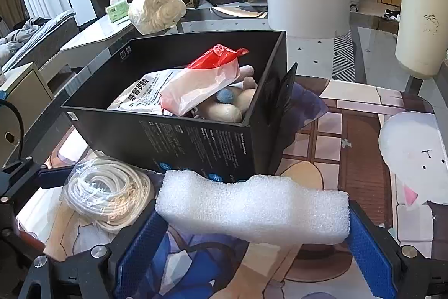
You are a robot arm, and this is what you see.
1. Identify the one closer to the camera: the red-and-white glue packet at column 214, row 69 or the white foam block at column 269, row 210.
white foam block
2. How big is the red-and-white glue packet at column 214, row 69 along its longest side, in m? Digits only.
0.063
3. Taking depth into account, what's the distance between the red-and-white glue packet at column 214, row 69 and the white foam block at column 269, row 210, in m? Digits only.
0.090
